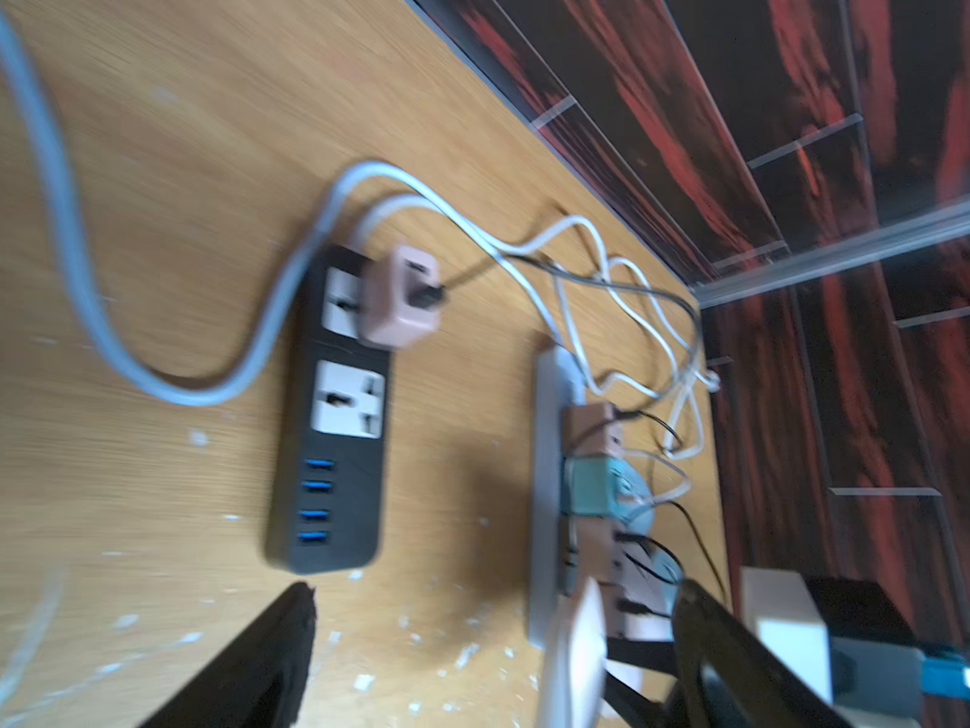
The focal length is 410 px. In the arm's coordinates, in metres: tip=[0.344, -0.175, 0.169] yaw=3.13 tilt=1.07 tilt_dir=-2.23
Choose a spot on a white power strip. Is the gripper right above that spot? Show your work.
White power strip: at (550, 492)
Where the gripper would land: (244, 552)
Offset right in the image ≈ 0.209 m
Offset up in the image ≈ 0.029 m
Image right, in the arm's axes = (cos(yaw), sin(yaw)) = (cos(3.13), sin(3.13)) = (-1.000, 0.012)
Image up, in the arm's axes = (-sin(yaw), cos(yaw)) = (-0.012, -1.000)
Move = offset right × image right + offset up × image up = 0.209 × (-1.000, 0.012) + 0.029 × (-0.012, -1.000) = (-0.209, -0.026) m
Goal = tip + move = (0.344, -0.175) + (-0.209, -0.026) = (0.135, -0.201) m
Distance to move = √((-0.209)² + (-0.026)²) = 0.211 m
Lined up (within 0.02 m)? 0.211 ≥ 0.02, so no
